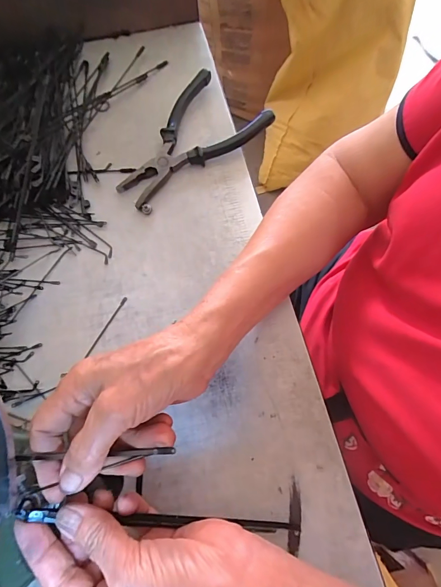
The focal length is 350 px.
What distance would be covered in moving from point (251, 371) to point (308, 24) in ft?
3.024

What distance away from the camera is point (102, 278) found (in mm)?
342

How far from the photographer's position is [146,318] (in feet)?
1.070

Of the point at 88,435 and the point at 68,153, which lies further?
the point at 68,153

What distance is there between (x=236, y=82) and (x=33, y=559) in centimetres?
131.6

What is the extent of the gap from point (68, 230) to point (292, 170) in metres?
0.945

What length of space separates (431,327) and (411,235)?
6.1 centimetres

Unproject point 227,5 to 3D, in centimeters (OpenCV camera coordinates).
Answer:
(1.9, -76.4, 93.9)

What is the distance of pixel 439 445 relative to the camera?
22.0cm

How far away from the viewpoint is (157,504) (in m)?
0.274

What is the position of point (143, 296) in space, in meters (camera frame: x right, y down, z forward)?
(-0.072, 0.003, 0.333)

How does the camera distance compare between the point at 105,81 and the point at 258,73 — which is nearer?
the point at 105,81

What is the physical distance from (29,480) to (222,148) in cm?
33.4

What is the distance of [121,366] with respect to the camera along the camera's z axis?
0.699ft

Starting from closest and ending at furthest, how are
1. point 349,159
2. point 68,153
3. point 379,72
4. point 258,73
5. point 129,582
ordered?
point 129,582 < point 349,159 < point 68,153 < point 379,72 < point 258,73

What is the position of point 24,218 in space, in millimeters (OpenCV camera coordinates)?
(-198, -76, 359)

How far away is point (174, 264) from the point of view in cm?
34.2

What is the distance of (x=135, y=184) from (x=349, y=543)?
368mm

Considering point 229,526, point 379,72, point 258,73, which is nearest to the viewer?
point 229,526

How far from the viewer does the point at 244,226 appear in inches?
14.05

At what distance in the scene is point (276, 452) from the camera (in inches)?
11.27

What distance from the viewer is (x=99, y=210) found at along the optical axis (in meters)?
0.362

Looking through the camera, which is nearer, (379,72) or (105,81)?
(105,81)
